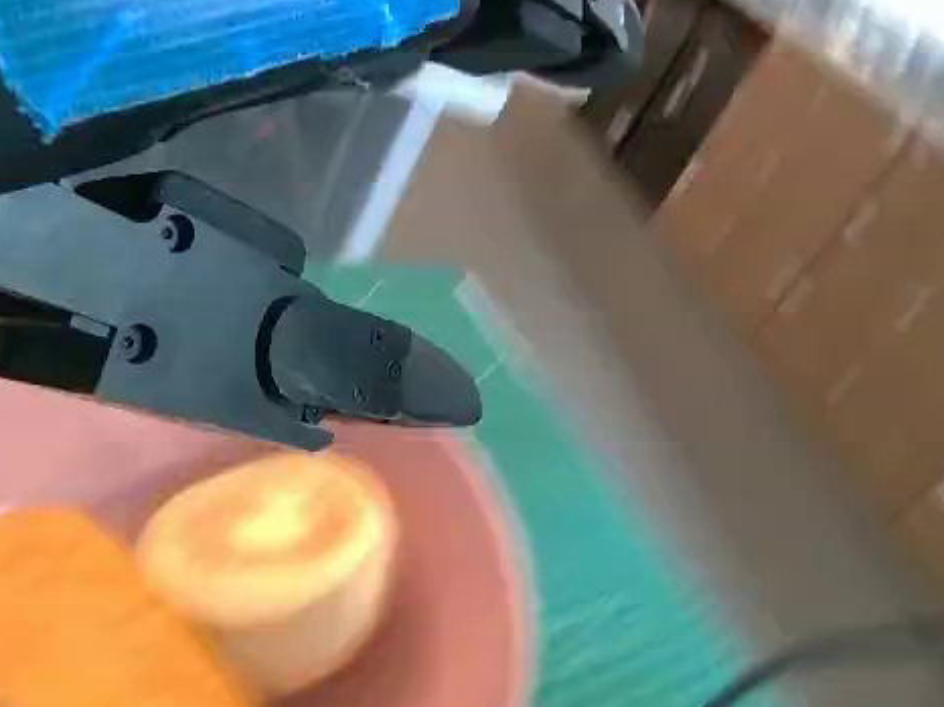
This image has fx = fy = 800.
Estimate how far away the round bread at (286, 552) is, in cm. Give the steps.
Physical size ~ 7.0 cm
Edge pixels: (209, 630), (371, 468)
Size in pixels = sqrt((371 - 209)**2 + (630 - 468)**2) = 229 px
Depth = focal length * physical size / size in pixels = 800 * 7.0 / 229 = 24.5 cm
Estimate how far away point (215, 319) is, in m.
0.095
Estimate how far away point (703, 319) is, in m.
2.519
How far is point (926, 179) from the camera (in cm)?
205.5
